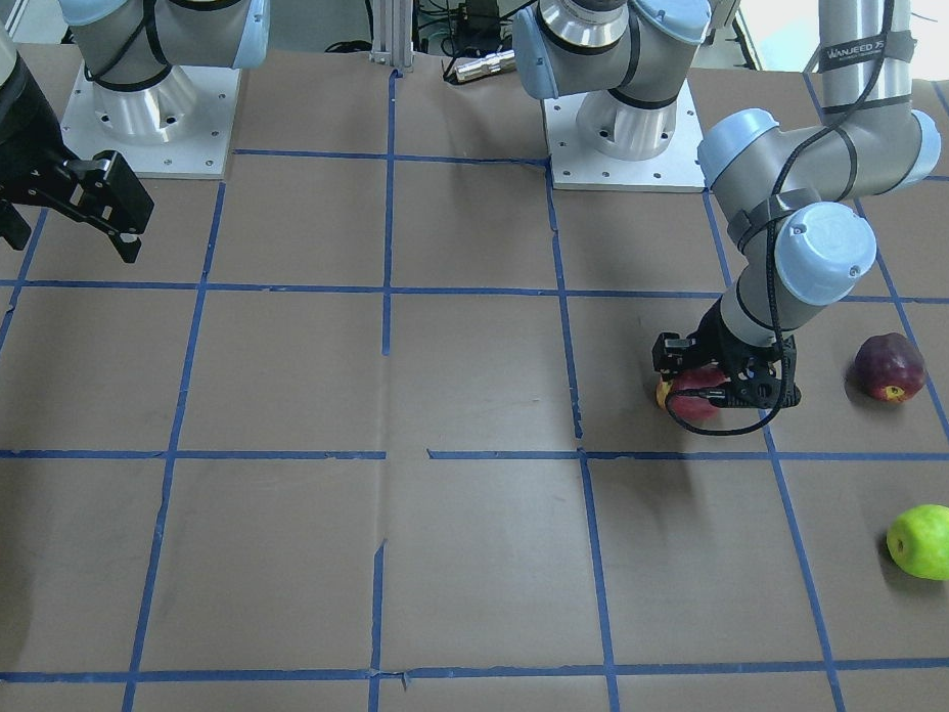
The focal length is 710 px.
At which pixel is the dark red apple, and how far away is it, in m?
(889, 366), 0.872 m
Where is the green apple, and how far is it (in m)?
(929, 542), 0.762 m
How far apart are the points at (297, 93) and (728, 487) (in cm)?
87.2
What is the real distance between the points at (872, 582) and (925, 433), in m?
0.221
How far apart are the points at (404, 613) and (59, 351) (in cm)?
54.3
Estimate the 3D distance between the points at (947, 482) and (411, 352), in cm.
67.7
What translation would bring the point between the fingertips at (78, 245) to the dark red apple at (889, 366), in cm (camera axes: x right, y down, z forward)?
83.9, 10.5, 30.1
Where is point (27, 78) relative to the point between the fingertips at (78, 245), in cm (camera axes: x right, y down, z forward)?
3.9, -8.2, -13.7
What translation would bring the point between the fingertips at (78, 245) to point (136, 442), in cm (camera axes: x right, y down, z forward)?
-7.0, 19.4, 27.3
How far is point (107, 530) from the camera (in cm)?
79.6
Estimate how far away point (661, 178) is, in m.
1.082
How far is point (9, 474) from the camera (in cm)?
82.5
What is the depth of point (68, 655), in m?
0.728
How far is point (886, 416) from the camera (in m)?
0.908
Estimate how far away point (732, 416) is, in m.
0.901
